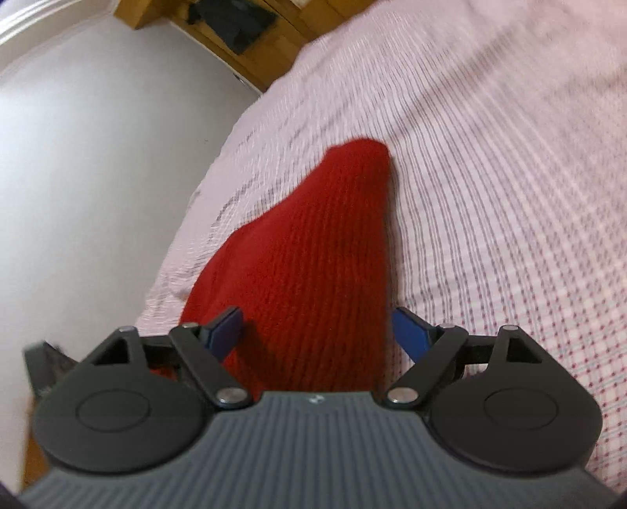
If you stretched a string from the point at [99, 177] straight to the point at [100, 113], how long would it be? approx. 26.2 in
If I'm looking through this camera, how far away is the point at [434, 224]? approx. 8.1 in
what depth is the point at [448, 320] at approx. 6.3 in
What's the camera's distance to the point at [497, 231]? approx. 6.4 in
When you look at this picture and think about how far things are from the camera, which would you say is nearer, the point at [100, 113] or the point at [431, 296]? the point at [431, 296]
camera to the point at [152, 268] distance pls approx. 79.7 in
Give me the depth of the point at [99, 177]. approx. 71.2 in
